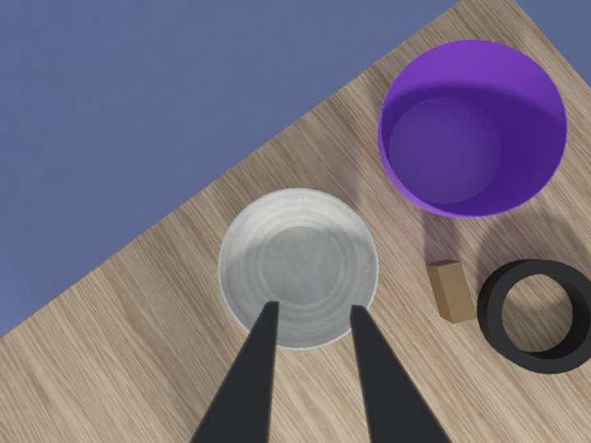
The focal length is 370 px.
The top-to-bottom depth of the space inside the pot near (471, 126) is 7.1 centimeters.
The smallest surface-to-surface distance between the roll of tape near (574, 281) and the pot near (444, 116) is 5.8 centimeters.
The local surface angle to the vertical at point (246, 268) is 46 deg.
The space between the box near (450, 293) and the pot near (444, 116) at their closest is 3.8 centimeters.
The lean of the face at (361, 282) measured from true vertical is 33 deg.
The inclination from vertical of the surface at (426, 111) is 90 deg.
